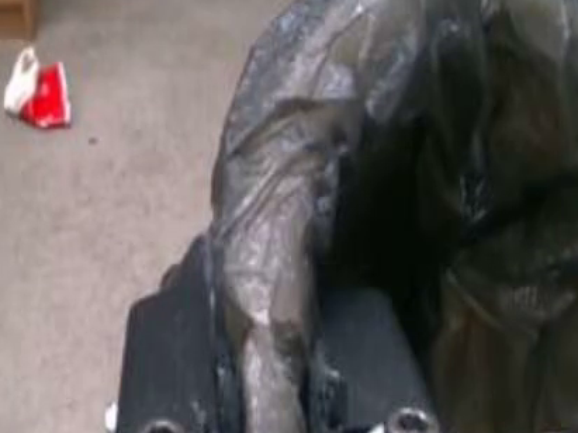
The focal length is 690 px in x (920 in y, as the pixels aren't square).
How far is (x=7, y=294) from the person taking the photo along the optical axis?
0.821m

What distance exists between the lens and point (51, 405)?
2.307ft

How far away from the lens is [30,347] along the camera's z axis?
29.97 inches

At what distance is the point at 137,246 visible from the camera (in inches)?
35.53

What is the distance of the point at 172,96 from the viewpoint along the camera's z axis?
1.203 metres

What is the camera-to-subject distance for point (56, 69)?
1169 mm

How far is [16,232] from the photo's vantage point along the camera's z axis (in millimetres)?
908

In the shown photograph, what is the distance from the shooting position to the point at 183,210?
3.189ft

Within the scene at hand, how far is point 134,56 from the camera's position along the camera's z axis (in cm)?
130.0
